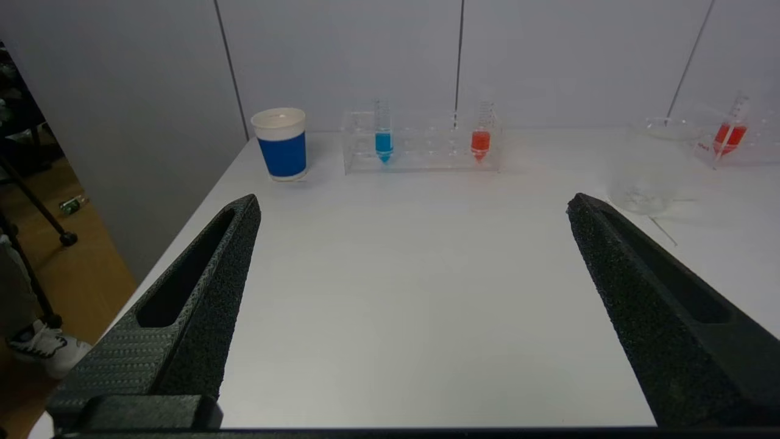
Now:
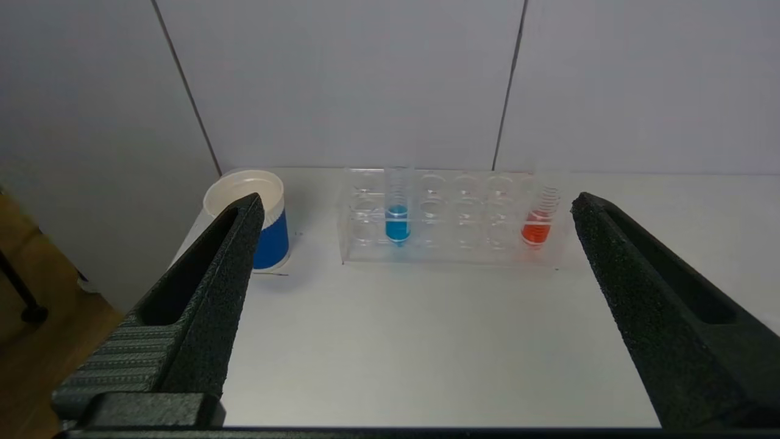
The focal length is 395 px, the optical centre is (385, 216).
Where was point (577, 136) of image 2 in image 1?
[514, 88]
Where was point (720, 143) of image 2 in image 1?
[617, 89]
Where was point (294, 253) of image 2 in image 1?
[310, 172]
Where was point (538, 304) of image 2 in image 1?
[487, 184]
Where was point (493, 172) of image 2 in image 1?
[456, 121]
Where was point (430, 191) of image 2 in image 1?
[408, 130]
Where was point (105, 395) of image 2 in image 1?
on the gripper
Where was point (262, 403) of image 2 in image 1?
[293, 238]
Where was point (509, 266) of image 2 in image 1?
[467, 168]
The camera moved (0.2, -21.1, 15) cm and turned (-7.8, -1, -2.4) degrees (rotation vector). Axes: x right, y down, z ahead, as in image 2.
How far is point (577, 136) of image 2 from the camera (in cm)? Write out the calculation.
Same point in image 1: (514, 88)
Lens distortion: small
Without the rotation = (514, 88) rotated by (7.8, 1, 2.4) degrees = (536, 31)
Shift in y = 31 − 136 = -105 px
Pixels from centre = 31 − 216 = -185 px
Depth = (focal length × move down − pixels from centre × move ahead) ÷ shift = (395 × (-21.1) − (-185) × 15) ÷ (-105) = (-8334.5 − (-2775)) ÷ (-105) = -5559.5 ÷ (-105) = 52.9 cm
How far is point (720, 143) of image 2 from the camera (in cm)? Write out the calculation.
Same point in image 1: (617, 89)
Lens distortion: small
Without the rotation = (617, 89) rotated by (7.8, 1, 2.4) degrees = (646, 36)
Shift in y = 36 − 143 = -107 px
Pixels from centre = 36 − 216 = -180 px
Depth = (focal length × move down − pixels from centre × move ahead) ÷ shift = (395 × (-21.1) − (-180) × 15) ÷ (-107) = (-8334.5 − (-2700)) ÷ (-107) = -5634.5 ÷ (-107) = 52.7 cm
